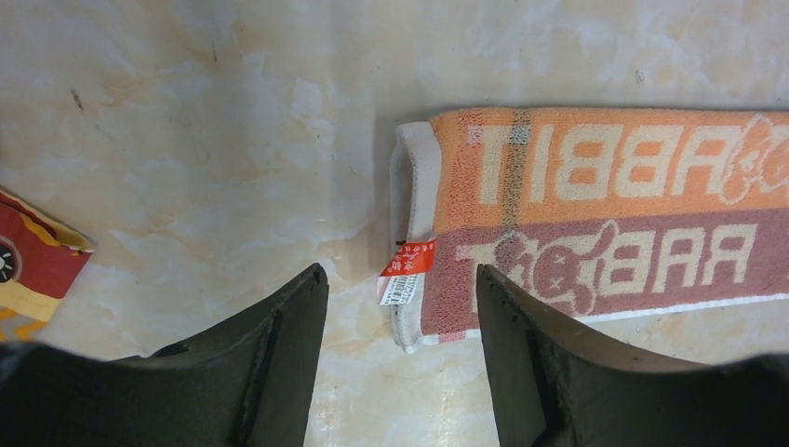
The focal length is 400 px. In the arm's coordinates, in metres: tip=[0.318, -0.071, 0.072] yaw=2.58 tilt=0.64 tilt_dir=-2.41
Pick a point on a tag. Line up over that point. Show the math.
Tag: pixel (407, 270)
Where the gripper would land: (378, 233)
Gap right in the picture ≈ 0.010 m
Gap up in the picture ≈ -0.012 m
Picture right, in the arm's axes = (cos(yaw), sin(yaw)) = (cos(2.58), sin(2.58)) = (-0.846, 0.533)
Picture up, in the arm's axes = (-sin(yaw), cos(yaw)) = (-0.533, -0.846)
Move = gap right · picture right + gap up · picture up = 0.010 · (-0.846, 0.533) + (-0.012) · (-0.533, -0.846) = (-0.002, 0.015) m
Goal = tip + move = (0.318, -0.071) + (-0.002, 0.015) = (0.316, -0.056) m
Distance to move = √((-0.002)² + 0.015²) = 0.015 m
Lined up to begin with (within 0.02 m)? 0.015 < 0.02, so yes
